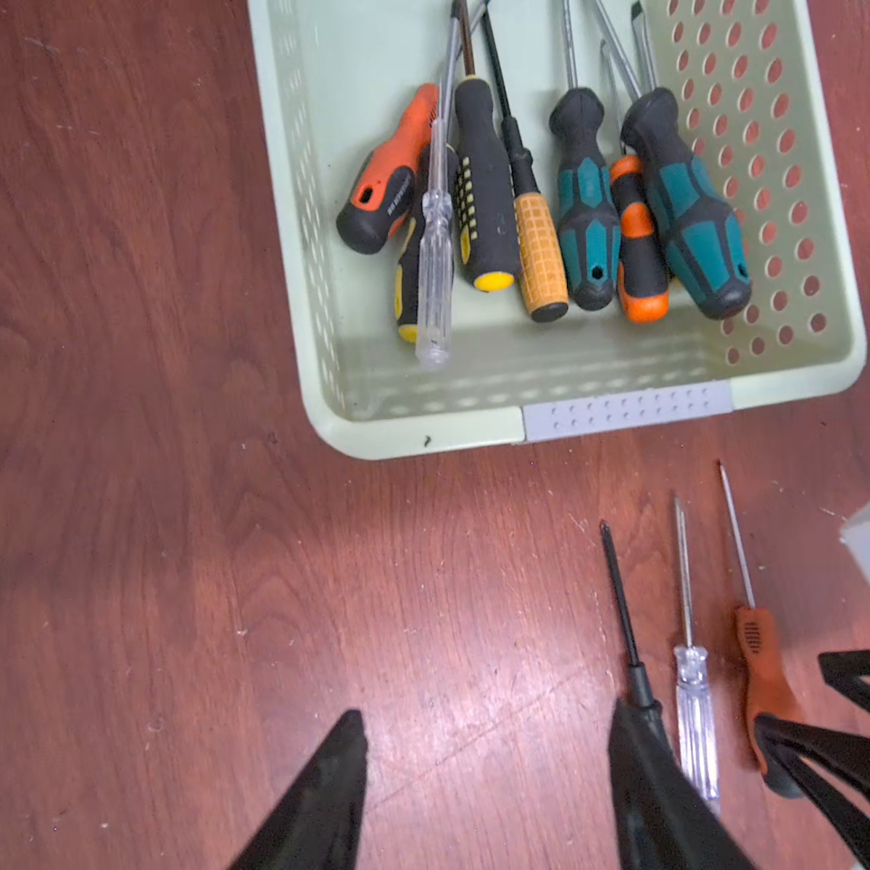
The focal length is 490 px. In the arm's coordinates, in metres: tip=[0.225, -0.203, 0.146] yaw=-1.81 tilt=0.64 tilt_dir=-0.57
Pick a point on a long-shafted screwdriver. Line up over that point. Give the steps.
Long-shafted screwdriver: pixel (587, 225)
Where the gripper would land: (425, 597)
Error right in the picture ≈ 0.071 m
Error up in the picture ≈ 0.162 m
Picture right, in the arm's axes = (cos(yaw), sin(yaw)) = (cos(-1.81), sin(-1.81)) = (-0.237, -0.972)
Picture up, in the arm's axes = (-sin(yaw), cos(yaw)) = (0.972, -0.237)
Move = error right × picture right + error up × picture up = 0.071 × (-0.237, -0.972) + 0.162 × (0.972, -0.237) = (0.141, -0.107) m
New position = tip + move = (0.225, -0.203) + (0.141, -0.107) = (0.366, -0.310) m
Distance to move = √(0.141² + (-0.107)²) = 0.177 m
Already lined up (within 0.02 m)? 0.177 ≥ 0.02, so no
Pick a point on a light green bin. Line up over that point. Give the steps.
Light green bin: pixel (587, 373)
Where the gripper would land: (425, 597)
Error right in the picture ≈ 0.081 m
Error up in the picture ≈ 0.103 m
Picture right, in the arm's axes = (cos(yaw), sin(yaw)) = (cos(-1.81), sin(-1.81)) = (-0.237, -0.972)
Picture up, in the arm's axes = (-sin(yaw), cos(yaw)) = (0.972, -0.237)
Move = error right × picture right + error up × picture up = 0.081 × (-0.237, -0.972) + 0.103 × (0.972, -0.237) = (0.081, -0.103) m
New position = tip + move = (0.225, -0.203) + (0.081, -0.103) = (0.306, -0.306) m
Distance to move = √(0.081² + (-0.103)²) = 0.131 m
Already lined up (within 0.02 m)? 0.131 ≥ 0.02, so no
